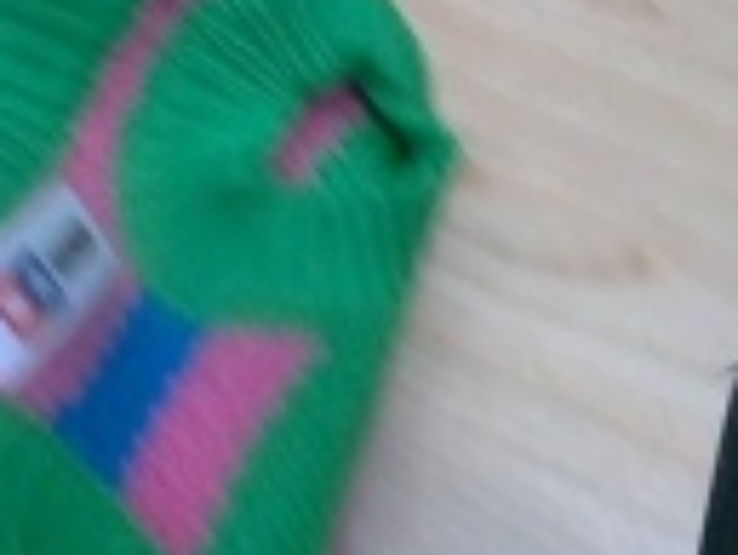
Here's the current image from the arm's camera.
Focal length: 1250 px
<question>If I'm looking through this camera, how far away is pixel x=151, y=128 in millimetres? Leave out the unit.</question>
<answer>192</answer>
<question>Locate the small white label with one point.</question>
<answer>x=31, y=294</answer>
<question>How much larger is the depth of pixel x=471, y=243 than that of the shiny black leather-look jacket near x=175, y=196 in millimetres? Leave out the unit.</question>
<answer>Shiny black leather-look jacket not visible</answer>
